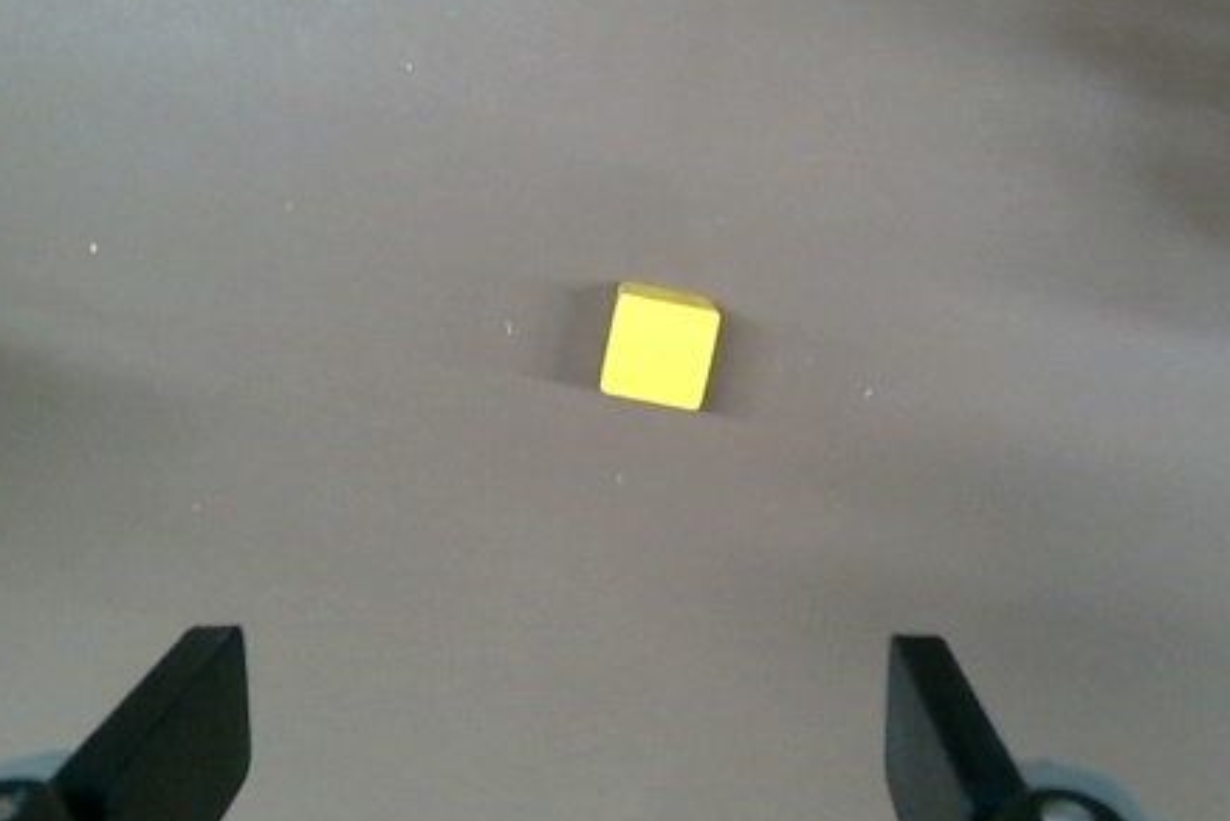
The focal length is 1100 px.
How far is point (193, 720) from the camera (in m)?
0.132
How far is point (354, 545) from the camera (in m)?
0.583
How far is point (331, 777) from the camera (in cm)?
59.8
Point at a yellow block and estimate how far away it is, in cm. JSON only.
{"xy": [664, 331], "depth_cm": 52.3}
